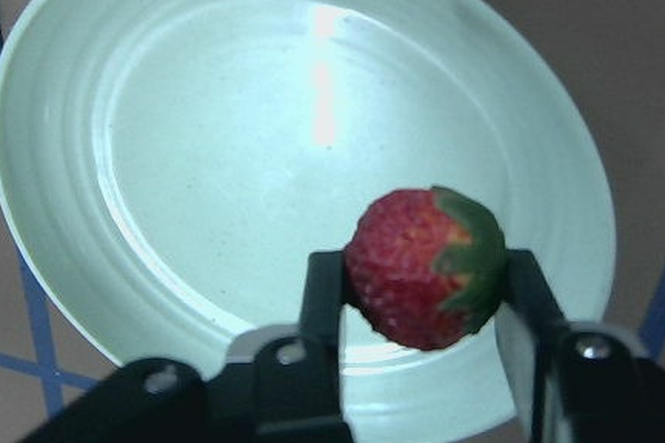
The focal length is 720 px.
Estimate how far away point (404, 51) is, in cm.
20.8
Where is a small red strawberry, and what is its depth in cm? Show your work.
Pixel: (425, 253)
Opposite edges: (390, 339), (462, 196)
Size in the image = √((462 − 390)² + (339 − 196)²) = 160 px
True size ≈ 3.2 cm
Depth = focal length × true size ÷ size in the image = 720 × 3.2 ÷ 160 = 14.4 cm
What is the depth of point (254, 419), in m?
0.092
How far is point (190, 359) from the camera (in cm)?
28.0
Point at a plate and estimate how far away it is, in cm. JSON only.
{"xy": [220, 83], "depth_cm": 22.8}
